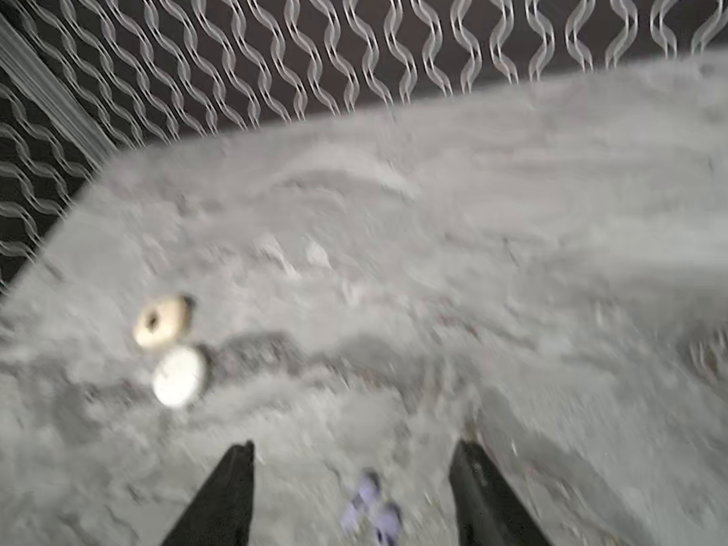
[request] How far forward is the earbuds at (389, 522), measured from the fingertips along where the gripper points in cm? Leave out the unit.
[reply] 11.1
[request] Please report the up or down distance, in the wrist camera image, between the gripper's pointing line and the earbuds at (389, 522). [cm] Leave out the unit. Positive means up.
[reply] -20.7
[request] You're trying to reach the earbuds at (389, 522). Move left or right?
[reply] right
